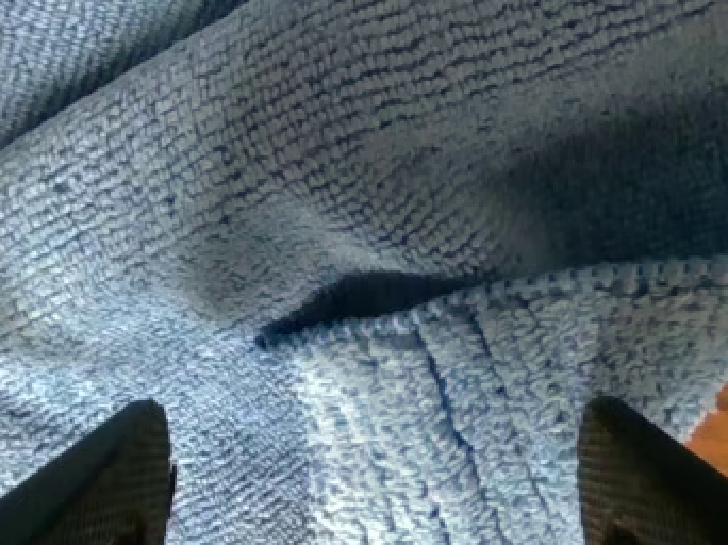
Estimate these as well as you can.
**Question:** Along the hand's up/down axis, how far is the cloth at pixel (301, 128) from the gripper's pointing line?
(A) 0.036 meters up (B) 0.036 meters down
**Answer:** (A) 0.036 meters up

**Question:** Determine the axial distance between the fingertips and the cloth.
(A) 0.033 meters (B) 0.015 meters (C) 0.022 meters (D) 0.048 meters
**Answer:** (A) 0.033 meters

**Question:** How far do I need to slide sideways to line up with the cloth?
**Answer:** 0.010 meters left.

